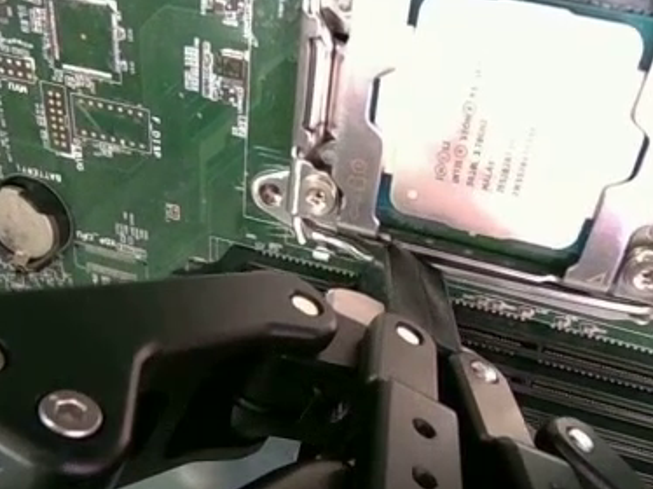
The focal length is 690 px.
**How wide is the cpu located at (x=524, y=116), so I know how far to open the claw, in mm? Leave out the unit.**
47

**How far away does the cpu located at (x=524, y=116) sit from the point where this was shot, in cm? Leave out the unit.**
12.7

